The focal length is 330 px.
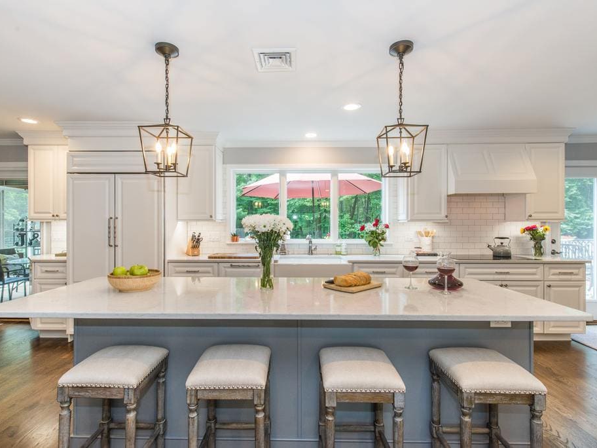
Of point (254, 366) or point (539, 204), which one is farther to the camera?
point (539, 204)

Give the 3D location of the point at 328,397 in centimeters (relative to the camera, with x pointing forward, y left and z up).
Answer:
(151, -13, -80)

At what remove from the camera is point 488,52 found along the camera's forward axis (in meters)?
2.21

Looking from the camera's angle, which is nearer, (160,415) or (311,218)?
(160,415)

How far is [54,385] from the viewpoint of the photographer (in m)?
2.72

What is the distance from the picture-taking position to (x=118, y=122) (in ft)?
11.7

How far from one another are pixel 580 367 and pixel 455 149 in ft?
8.40

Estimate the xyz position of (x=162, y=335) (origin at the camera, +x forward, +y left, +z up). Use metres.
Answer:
(1.94, 0.81, -0.67)

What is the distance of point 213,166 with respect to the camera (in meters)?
4.00

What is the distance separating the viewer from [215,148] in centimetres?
404

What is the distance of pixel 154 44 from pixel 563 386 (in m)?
4.11

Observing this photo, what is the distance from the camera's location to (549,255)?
4.30 m

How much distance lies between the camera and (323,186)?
477cm

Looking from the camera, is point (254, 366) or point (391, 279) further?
point (391, 279)

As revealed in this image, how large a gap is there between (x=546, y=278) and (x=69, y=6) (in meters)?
4.85

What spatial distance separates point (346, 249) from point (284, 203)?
43.2 inches

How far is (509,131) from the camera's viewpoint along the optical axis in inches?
157

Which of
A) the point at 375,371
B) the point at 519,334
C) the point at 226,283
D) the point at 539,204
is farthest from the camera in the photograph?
the point at 539,204

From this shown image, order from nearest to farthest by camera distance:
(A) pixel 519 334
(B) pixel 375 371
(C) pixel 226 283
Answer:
(B) pixel 375 371 → (A) pixel 519 334 → (C) pixel 226 283

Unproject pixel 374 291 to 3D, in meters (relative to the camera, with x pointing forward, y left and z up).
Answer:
(2.12, -0.49, -0.43)

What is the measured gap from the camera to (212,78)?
101 inches

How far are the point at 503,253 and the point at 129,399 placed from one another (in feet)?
13.4

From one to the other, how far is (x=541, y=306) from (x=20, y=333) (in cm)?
525
